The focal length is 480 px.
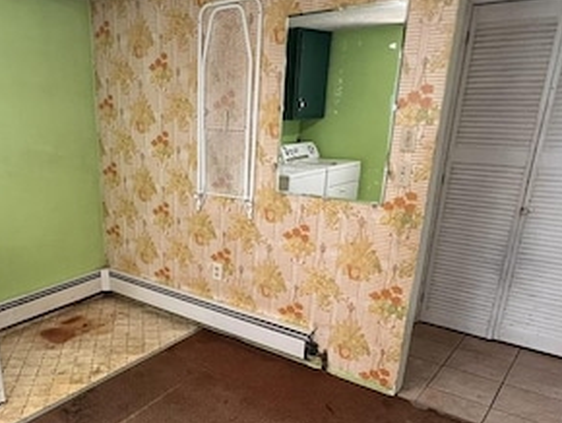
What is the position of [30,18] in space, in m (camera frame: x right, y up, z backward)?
(-1.57, 1.19, -2.87)

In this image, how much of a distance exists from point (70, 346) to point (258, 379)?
1.22 m

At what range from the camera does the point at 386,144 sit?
251cm

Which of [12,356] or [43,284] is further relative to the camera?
[43,284]

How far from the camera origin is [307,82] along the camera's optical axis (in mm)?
2788

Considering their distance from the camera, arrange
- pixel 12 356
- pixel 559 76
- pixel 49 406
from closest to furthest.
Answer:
1. pixel 49 406
2. pixel 12 356
3. pixel 559 76

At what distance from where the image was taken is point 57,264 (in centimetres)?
324

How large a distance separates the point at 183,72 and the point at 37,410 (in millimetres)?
2129

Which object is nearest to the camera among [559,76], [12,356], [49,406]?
[49,406]

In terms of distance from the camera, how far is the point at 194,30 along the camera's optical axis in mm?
2924

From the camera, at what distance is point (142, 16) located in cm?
310

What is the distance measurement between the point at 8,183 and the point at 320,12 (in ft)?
6.77

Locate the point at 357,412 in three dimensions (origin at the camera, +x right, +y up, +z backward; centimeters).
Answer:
(36, -102, -246)

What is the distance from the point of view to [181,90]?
120 inches

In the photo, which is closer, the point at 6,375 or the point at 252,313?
the point at 6,375

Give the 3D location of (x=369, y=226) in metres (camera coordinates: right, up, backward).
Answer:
(0.40, -0.09, -2.59)

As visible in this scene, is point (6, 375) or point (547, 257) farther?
point (547, 257)

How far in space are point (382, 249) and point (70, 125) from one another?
2.23m

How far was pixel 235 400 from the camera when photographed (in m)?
2.42

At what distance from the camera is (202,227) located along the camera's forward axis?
316 cm

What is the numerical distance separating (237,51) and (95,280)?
6.56 ft

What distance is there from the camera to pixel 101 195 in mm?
3576

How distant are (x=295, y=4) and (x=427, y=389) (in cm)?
211
